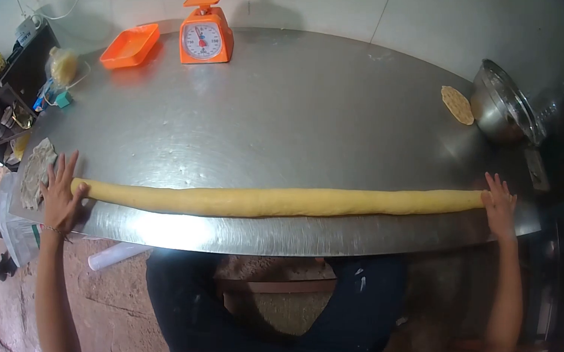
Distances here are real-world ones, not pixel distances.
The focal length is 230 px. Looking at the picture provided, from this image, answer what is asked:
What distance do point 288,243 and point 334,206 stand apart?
0.091 meters

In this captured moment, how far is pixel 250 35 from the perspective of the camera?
546 mm

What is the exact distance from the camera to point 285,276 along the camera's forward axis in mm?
1026

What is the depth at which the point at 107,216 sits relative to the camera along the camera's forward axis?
326 millimetres

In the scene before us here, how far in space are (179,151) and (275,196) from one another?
199mm

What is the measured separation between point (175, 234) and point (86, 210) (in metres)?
0.212

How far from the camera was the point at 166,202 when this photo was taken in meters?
0.320

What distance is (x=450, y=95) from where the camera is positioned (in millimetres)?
542

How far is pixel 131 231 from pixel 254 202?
22.4cm

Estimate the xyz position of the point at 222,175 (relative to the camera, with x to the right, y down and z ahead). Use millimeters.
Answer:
(-100, -1, 376)

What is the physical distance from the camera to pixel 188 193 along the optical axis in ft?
1.054

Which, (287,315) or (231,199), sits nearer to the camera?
(231,199)

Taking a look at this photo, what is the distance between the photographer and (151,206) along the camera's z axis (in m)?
0.318

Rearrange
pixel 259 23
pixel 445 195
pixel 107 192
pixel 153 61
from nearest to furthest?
pixel 107 192, pixel 445 195, pixel 153 61, pixel 259 23

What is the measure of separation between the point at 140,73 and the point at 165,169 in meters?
0.319

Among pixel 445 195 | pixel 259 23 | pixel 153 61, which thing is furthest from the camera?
pixel 259 23

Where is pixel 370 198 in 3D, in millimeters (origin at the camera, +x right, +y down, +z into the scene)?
(143, 34, 350)

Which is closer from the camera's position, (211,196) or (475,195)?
(211,196)

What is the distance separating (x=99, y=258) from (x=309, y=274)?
3.647ft

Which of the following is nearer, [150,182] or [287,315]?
[150,182]

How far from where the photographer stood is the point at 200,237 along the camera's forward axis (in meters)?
0.334

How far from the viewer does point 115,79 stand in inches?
18.18

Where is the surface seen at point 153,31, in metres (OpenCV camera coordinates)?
(-0.342, -0.396, 0.456)
